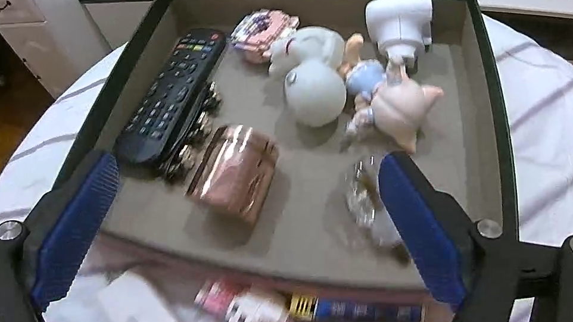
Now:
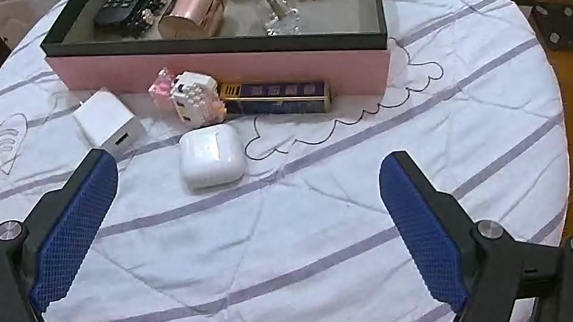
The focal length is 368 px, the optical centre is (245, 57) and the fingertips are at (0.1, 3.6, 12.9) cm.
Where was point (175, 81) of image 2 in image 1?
[233, 307]
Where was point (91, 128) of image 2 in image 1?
out of view
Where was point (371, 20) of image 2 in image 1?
[488, 203]
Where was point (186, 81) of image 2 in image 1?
[248, 314]
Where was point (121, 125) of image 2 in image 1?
out of view
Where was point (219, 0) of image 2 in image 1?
[269, 165]
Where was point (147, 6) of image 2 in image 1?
[186, 140]
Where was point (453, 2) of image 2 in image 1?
[568, 160]
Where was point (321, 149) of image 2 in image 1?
out of view
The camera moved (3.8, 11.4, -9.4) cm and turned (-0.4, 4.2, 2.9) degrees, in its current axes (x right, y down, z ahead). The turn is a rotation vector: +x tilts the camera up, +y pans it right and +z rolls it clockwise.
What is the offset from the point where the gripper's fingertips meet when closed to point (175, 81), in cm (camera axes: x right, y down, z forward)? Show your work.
Same point in image 1: (233, 307)
Lens distortion: too large to triangulate
Depth ≈ 25.5 cm
Right of the camera = (x - centre x) * depth / focal length = (175 - 245) * 25.5 / 368 = -4.9 cm
Down from the camera = (y - centre y) * depth / focal length = (81 - 57) * 25.5 / 368 = 1.7 cm
From the fingertips = (right, down, depth) - fingertips = (-4.9, 1.7, 25.5) - (0.1, 3.6, 12.9) = (-5.0, -1.9, 12.6) cm
Between the fingers? no
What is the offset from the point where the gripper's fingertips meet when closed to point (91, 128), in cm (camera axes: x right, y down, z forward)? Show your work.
Same point in image 1: out of view, so can't triangulate
Depth ≈ 26.2 cm
Right of the camera ≈ -11.9 cm
Down from the camera ≈ 5.5 cm
From the fingertips = (right, down, depth) - fingertips = (-11.9, 5.5, 26.2) - (0.1, 3.6, 12.9) = (-12.0, 1.9, 13.3) cm
Between the fingers? no
